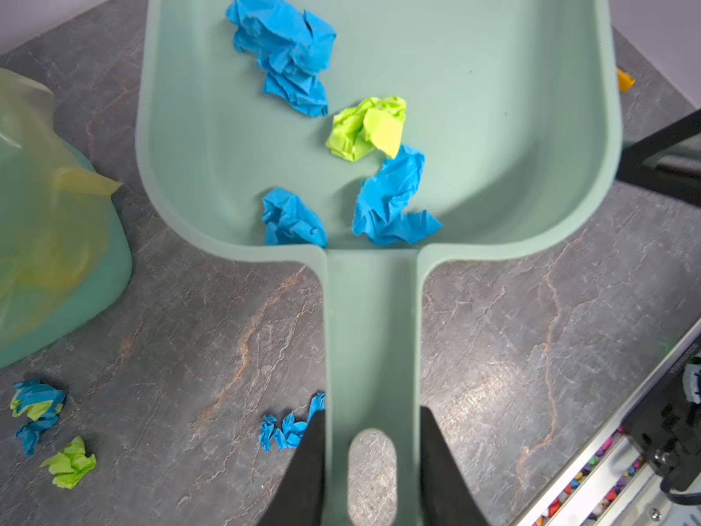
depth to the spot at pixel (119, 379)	298 millimeters
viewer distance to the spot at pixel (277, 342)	303 millimeters
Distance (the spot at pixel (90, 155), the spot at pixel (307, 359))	318 millimeters
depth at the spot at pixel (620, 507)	276 millimeters
